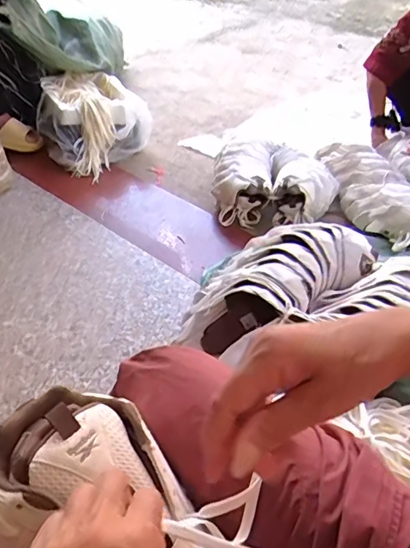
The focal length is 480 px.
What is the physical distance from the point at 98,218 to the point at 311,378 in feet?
3.846

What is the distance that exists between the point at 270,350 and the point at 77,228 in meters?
1.143

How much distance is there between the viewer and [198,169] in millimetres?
1615

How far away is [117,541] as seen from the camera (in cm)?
25.7

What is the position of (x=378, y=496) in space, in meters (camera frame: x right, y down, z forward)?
(0.132, 0.168, 0.373)

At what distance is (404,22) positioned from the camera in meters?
1.557

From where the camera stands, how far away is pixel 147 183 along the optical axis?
1.523m

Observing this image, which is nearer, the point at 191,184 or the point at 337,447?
the point at 337,447

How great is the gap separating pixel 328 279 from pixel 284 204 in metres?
0.323

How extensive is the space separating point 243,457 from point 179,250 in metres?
1.015

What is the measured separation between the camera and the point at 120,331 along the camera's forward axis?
1058mm

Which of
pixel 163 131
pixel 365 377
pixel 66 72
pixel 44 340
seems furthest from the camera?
pixel 163 131

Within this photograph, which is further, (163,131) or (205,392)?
(163,131)

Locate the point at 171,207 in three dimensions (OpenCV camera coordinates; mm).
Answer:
(-96, -191, 1392)

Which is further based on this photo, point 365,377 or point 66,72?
point 66,72

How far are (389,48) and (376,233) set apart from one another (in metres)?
0.739

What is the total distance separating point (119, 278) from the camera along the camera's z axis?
1.170m

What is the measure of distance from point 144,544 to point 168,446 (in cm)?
15.5

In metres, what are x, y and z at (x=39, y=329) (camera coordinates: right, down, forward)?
(-0.367, 0.121, 1.070)

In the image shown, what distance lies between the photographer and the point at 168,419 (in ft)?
1.389

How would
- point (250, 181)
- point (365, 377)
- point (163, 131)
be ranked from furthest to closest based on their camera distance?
1. point (163, 131)
2. point (250, 181)
3. point (365, 377)

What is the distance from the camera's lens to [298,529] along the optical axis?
0.365 m

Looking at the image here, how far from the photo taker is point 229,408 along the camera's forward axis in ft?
0.916
